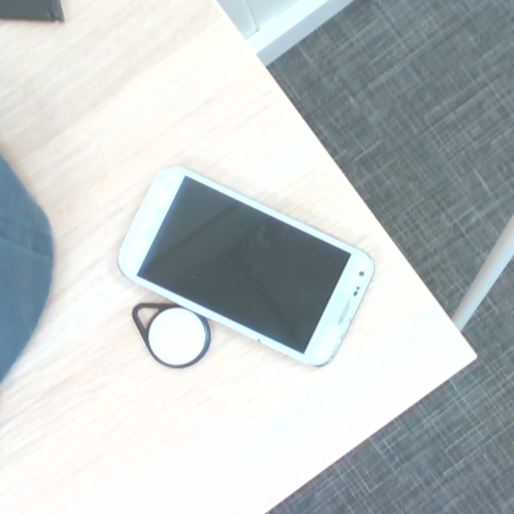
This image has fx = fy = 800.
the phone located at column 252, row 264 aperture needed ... 6.6 cm.
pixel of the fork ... Not in the image.
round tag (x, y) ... column 178, row 337
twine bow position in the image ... No twine bow visible.
